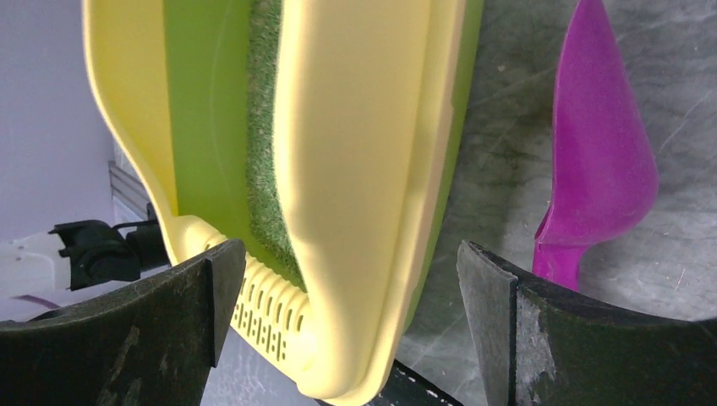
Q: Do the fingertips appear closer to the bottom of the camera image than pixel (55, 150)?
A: Yes.
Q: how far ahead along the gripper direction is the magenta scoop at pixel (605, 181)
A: Roughly 0.9 in.
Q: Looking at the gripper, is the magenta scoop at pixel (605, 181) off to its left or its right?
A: Right.
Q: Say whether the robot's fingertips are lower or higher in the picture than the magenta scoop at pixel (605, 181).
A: Lower.
